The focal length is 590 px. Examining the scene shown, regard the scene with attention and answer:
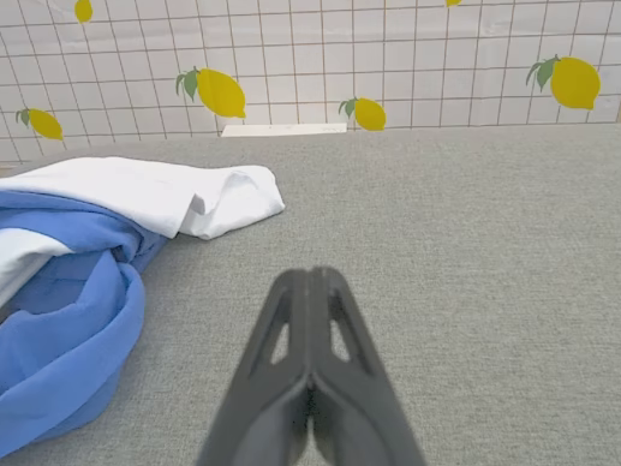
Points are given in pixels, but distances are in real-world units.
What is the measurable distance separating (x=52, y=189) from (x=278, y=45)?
720mm

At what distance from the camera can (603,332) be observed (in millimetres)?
290

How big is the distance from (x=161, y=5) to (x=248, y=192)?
66.2 centimetres

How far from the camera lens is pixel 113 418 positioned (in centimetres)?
26.9

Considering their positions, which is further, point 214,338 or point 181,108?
point 181,108

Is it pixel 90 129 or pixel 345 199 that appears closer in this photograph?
pixel 345 199

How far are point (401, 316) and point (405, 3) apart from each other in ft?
2.39

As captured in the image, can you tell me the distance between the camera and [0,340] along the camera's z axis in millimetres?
261

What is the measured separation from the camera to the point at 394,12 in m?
0.92

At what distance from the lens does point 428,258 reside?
1.128 feet

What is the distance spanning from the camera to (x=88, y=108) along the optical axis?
1.03 m

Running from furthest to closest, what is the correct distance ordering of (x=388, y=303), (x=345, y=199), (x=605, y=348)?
(x=345, y=199) > (x=388, y=303) > (x=605, y=348)

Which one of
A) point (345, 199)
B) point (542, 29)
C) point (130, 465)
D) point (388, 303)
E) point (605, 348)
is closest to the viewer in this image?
point (130, 465)

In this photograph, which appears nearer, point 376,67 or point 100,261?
point 100,261

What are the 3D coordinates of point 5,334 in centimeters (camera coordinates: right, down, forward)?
(-13.9, 4.6, 26.1)

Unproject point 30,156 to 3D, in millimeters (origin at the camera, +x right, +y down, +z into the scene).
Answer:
(-528, -145, 1089)

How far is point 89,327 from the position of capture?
10.15 inches

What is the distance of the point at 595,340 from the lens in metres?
0.29

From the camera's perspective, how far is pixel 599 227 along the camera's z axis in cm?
35.9

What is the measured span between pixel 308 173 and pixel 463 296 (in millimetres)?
169

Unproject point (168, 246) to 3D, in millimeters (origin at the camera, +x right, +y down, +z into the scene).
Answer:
(-90, 8, 370)

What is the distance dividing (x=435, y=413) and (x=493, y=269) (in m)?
0.10

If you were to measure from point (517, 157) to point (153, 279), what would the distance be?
0.28m
